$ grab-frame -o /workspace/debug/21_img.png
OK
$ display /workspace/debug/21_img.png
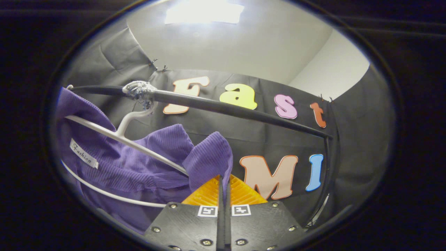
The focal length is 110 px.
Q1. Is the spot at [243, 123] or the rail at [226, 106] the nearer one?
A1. rail at [226, 106]

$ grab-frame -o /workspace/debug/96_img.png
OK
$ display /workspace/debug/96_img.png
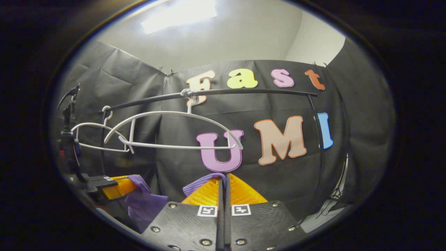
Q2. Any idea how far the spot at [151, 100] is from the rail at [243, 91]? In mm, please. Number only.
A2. 299

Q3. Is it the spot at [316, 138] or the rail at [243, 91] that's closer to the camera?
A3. rail at [243, 91]

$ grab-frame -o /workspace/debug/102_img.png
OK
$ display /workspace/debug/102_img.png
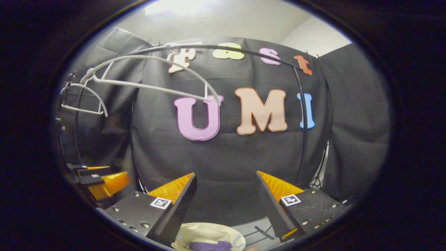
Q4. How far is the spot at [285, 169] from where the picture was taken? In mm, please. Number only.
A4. 627

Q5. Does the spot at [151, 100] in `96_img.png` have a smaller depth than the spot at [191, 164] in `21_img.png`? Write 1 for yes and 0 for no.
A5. 0

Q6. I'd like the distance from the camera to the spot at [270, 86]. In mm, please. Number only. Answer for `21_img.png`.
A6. 795

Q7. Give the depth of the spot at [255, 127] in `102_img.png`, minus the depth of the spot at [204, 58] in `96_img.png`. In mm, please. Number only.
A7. -976

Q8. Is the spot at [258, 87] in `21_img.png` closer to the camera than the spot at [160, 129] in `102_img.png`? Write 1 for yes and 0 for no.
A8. 0

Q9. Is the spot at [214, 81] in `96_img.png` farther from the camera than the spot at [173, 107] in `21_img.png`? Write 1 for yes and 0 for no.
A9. 1

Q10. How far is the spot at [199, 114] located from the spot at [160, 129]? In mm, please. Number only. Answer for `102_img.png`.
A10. 268

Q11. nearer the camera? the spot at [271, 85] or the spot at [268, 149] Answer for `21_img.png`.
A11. spot at [268, 149]

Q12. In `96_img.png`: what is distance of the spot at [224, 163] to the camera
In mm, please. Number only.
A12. 652

